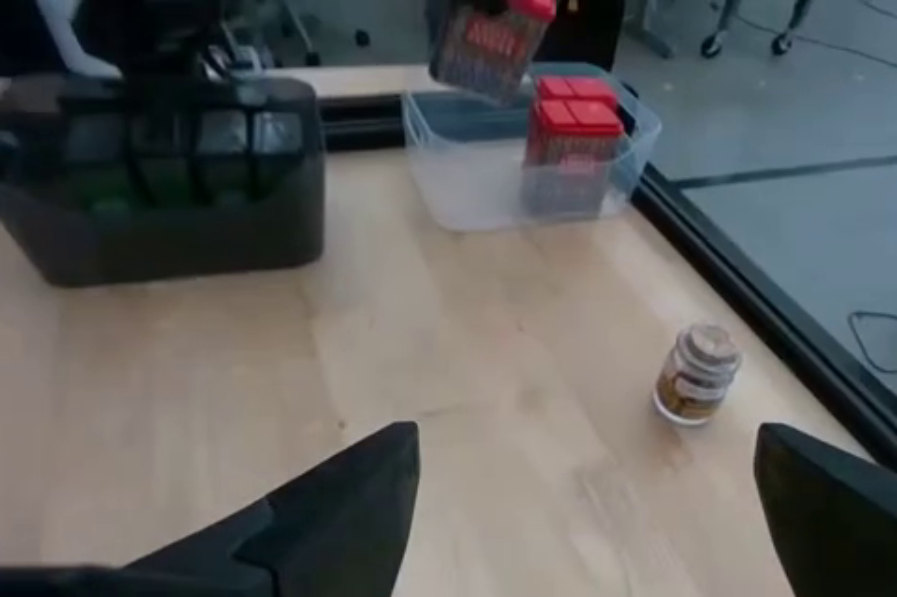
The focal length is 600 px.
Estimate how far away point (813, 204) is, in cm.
244.6
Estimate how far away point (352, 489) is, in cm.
7.6
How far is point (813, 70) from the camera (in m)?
3.653
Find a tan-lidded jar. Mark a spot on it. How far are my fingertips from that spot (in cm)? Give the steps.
Where the fingertips would meet: at (587, 442), depth ~ 10.9 cm
Tan-lidded jar: at (703, 362), depth ~ 34.7 cm
Ahead = object depth - fingertip depth = 34.7 - 10.9 = 23.8 cm
Right of the fingertips ~ 9.0 cm
Down from the fingertips ~ -0.6 cm
Straight-line distance = sqrt(ahead**2 + right**2 + down**2) = sqrt(23.8**2 + 9.0**2 + (-0.6)**2) = 25.5 cm
